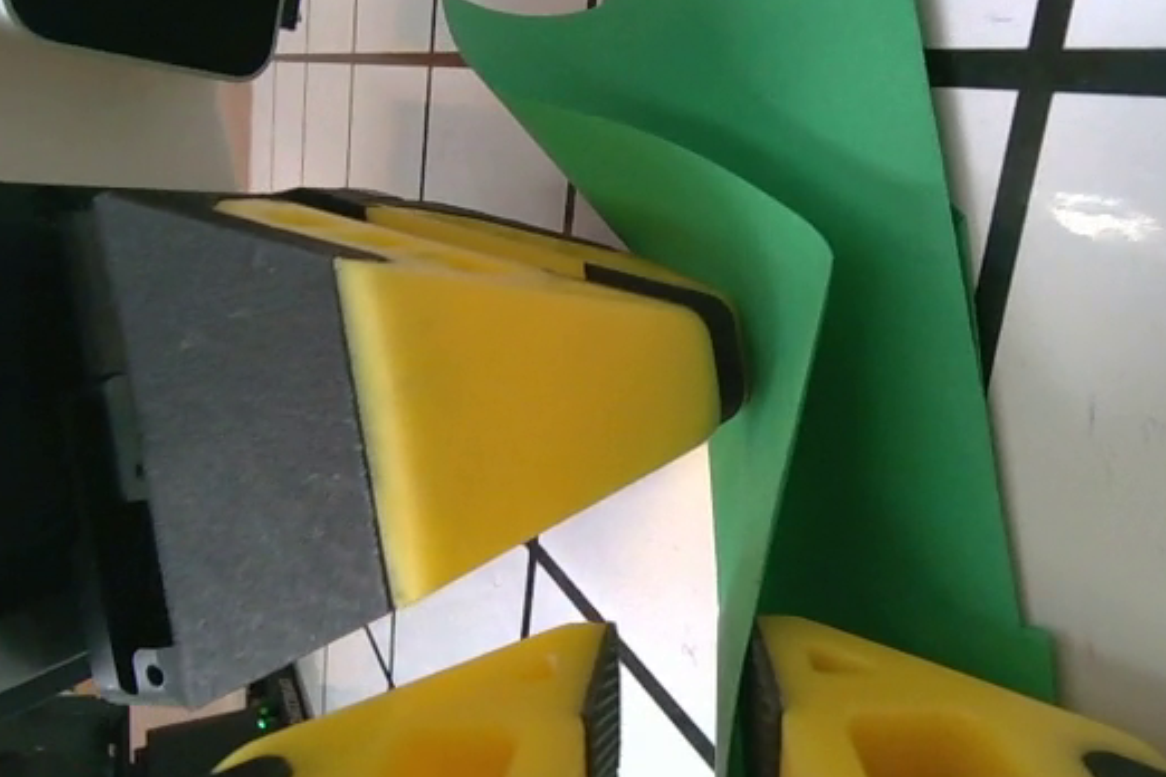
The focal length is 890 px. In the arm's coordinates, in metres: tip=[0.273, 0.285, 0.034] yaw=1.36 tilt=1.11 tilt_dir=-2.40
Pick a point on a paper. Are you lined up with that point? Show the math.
Paper: at (765, 52)
Where the gripper would land, going straight down: (859, 631)
Gap right in the picture ≈ -0.008 m
Gap up in the picture ≈ 0.074 m
Picture right, in the arm's axes = (cos(yaw), sin(yaw)) = (cos(1.36), sin(1.36)) = (0.209, 0.978)
Picture up, in the arm's axes = (-sin(yaw), cos(yaw)) = (-0.978, 0.209)
Move = gap right × picture right + gap up × picture up = -0.008 × (0.209, 0.978) + 0.074 × (-0.978, 0.209) = (-0.074, 0.008) m
New position = tip + move = (0.273, 0.285) + (-0.074, 0.008) = (0.199, 0.293) m
Length of the move = √((-0.074)² + 0.008²) = 0.074 m
Lined up (within 0.02 m)? 0.074 ≥ 0.02, so no
